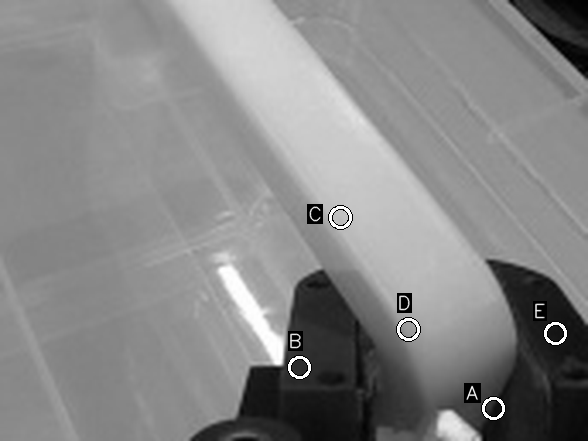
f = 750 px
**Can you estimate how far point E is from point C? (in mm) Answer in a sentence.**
The 3D distance between point C and point E comes to 29 mm.

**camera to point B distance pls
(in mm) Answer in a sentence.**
Measured from the camera, point B is 81 mm away.

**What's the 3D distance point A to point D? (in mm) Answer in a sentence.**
The real-world distance between point A and point D is approximately 17 mm.

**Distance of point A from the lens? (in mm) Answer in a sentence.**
Point A has a depth from the camera of 90 mm.

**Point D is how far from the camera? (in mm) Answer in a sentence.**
Measured from the camera, point D is 84 mm away.

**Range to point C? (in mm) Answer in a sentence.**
From the viewpoint of this photo, point C is 92 mm away.

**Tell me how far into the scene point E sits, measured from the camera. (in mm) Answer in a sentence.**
The depth of point E is 84 mm.

